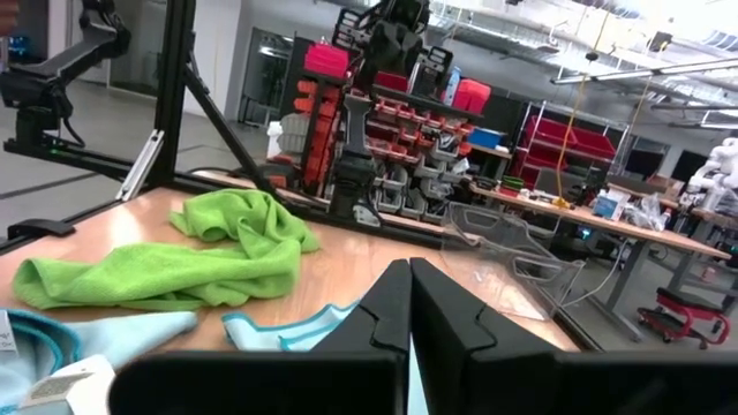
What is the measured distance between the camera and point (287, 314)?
1.418ft

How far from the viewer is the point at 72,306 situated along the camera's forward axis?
1.148 feet

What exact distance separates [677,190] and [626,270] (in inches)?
48.39

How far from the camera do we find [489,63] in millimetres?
5087

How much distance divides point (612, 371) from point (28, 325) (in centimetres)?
36.3

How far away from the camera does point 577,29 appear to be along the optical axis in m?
4.512

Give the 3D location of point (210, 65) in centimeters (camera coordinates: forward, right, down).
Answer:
(506.9, -218.5, -198.7)

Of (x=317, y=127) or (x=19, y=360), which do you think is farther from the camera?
(x=317, y=127)

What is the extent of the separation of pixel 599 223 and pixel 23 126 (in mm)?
2794

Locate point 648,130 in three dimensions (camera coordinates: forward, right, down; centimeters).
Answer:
(483.1, 362.5, -104.4)

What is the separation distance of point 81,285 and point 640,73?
6.025 metres

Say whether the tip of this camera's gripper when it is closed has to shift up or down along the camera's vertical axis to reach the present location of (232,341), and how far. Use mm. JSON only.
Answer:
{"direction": "down", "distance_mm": 109}

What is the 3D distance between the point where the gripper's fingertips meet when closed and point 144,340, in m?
0.300

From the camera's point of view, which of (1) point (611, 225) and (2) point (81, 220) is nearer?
(2) point (81, 220)

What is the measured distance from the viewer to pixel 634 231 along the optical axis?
8.163 feet

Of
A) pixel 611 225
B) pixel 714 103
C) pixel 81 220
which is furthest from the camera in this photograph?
pixel 714 103

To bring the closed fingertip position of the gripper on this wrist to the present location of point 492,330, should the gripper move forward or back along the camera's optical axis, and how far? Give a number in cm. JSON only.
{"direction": "back", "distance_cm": 4.5}

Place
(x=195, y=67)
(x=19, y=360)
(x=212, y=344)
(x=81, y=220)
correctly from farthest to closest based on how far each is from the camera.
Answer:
(x=195, y=67), (x=81, y=220), (x=212, y=344), (x=19, y=360)

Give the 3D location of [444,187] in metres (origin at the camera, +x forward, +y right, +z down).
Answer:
(2.489, 0.490, -0.156)

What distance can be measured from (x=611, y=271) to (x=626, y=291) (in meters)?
0.331

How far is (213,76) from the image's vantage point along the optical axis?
5.104 metres

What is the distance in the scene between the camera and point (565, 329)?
1.850 feet

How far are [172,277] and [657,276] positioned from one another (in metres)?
4.096

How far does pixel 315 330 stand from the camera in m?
0.408

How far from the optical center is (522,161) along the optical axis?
466.3 centimetres

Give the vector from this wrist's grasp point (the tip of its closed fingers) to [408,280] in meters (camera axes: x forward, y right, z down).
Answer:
(-0.021, -0.002, -0.002)

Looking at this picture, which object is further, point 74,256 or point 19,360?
point 74,256
